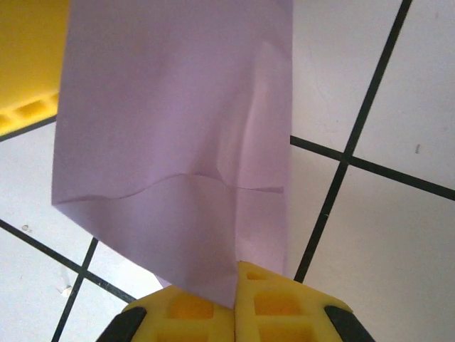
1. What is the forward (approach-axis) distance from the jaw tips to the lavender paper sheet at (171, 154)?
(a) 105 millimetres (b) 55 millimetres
b
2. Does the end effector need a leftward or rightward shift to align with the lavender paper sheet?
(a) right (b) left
b
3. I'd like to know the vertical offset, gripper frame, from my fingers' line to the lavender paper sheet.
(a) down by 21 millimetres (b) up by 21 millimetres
b
